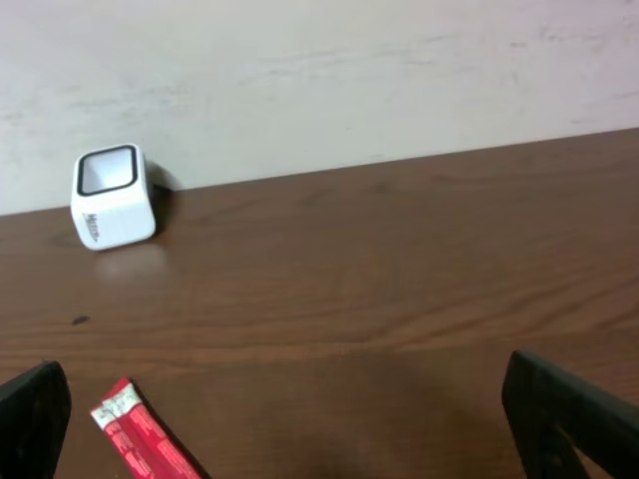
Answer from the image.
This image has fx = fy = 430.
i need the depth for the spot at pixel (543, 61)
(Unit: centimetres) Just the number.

55.6

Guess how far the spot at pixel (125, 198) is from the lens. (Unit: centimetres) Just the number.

46.9

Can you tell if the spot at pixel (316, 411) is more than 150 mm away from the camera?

Yes

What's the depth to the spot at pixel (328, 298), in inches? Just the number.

14.8

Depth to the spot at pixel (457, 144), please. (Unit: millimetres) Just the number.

604

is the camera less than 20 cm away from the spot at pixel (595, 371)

No

